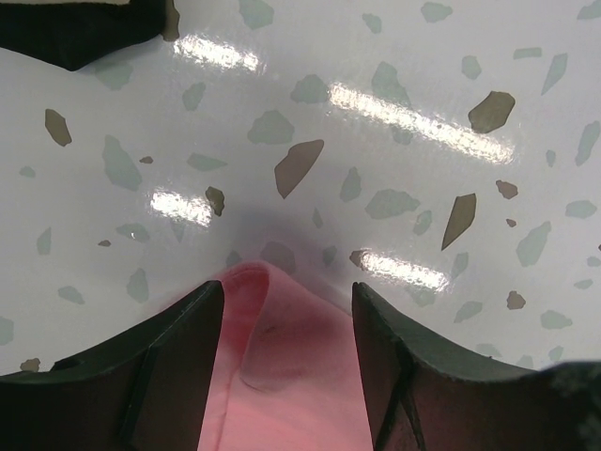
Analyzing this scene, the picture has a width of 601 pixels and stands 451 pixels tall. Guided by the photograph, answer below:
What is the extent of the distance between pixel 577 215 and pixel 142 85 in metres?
0.189

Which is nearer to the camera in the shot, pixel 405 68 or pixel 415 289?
pixel 405 68

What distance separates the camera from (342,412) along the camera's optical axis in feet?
0.566

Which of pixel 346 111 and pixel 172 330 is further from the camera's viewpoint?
pixel 346 111

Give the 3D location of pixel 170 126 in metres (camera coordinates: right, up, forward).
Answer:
(-0.053, 0.040, 0.141)

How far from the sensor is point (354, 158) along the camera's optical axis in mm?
148

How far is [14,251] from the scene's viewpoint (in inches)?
6.12

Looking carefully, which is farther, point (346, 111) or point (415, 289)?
point (415, 289)

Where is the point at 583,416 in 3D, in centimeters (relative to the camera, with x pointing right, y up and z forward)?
(2.5, -1.7, 3.3)

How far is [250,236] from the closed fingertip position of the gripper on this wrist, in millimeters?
28

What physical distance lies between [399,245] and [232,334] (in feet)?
0.277

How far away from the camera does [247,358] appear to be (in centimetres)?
16.2

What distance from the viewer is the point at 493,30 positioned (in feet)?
0.441

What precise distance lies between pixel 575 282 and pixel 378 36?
14.3 centimetres

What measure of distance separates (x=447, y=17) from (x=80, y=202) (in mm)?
160

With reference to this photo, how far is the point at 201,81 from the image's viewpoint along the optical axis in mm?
137

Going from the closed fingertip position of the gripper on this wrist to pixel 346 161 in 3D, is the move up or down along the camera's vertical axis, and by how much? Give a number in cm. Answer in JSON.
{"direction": "up", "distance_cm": 5.2}

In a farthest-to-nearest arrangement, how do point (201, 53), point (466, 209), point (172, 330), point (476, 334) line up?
point (476, 334)
point (466, 209)
point (201, 53)
point (172, 330)

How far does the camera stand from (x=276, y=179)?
0.150 metres

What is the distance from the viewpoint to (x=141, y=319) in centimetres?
16.9

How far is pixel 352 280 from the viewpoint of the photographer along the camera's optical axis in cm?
16.6

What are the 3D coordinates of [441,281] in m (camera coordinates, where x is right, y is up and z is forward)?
(0.062, -0.024, 0.168)

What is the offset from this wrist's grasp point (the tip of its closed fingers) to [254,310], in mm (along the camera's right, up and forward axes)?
(-14, -12, 12)

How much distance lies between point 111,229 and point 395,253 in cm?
12.3

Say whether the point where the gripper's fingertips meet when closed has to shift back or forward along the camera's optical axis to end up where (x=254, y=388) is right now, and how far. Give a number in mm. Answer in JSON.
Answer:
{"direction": "forward", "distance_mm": 19}

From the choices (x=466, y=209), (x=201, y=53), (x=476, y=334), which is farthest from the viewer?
(x=476, y=334)

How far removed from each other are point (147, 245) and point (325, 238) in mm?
76
